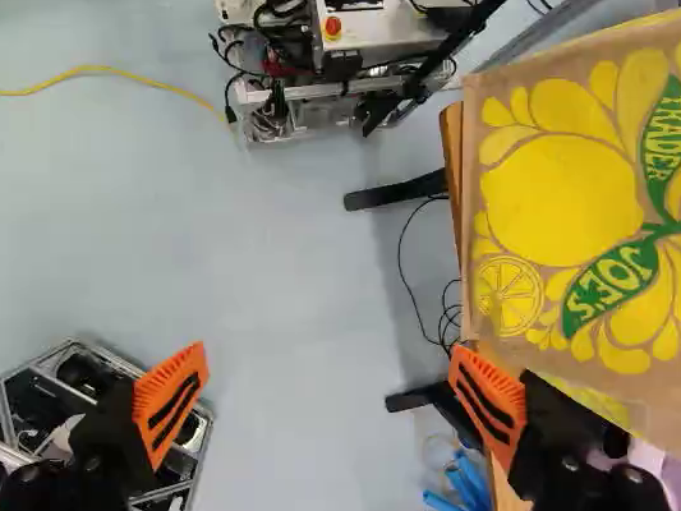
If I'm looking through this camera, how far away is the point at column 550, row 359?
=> 416mm
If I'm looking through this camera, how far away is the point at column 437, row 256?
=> 1296mm
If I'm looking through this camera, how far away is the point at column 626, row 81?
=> 341mm
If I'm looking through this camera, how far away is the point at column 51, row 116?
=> 960mm
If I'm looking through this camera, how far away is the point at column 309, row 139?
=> 1153mm
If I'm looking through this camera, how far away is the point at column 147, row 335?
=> 1046mm
